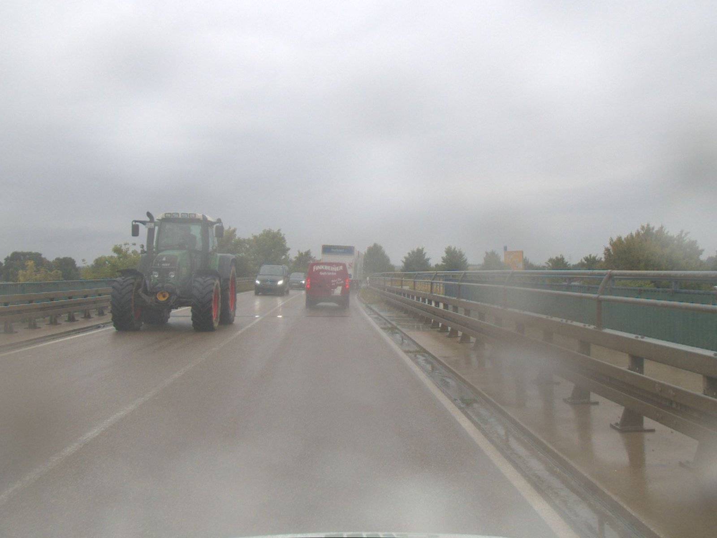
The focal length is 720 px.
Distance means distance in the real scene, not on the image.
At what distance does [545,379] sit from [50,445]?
19.4 feet

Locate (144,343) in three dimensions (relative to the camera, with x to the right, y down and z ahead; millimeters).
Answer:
(-4293, 1430, 14454)

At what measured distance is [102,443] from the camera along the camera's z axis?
621 centimetres

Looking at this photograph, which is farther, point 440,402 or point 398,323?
point 398,323

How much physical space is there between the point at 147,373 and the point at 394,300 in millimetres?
20920

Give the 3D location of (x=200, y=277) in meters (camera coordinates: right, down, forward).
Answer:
(-4.23, 0.23, 19.27)

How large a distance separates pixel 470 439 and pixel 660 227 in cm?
7203

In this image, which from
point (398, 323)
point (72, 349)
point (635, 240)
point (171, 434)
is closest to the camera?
point (171, 434)

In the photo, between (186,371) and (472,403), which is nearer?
(472,403)

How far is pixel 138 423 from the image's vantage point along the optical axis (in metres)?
6.92

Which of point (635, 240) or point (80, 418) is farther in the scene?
point (635, 240)

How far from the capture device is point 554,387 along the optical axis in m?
8.84

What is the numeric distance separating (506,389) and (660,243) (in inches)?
2697

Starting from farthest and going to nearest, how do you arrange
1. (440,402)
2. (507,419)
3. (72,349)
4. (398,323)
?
1. (398,323)
2. (72,349)
3. (440,402)
4. (507,419)

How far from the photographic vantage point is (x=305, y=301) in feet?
95.9

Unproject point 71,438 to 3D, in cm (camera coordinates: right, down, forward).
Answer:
(-247, 139, 620)

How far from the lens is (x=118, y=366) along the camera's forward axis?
11.0 metres

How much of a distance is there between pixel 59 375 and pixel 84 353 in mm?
2714

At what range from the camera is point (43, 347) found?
13349 millimetres

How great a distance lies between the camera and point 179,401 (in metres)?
8.18

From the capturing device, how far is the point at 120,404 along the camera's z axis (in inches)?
310

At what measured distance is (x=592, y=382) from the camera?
273 inches

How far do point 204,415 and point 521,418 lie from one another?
126 inches
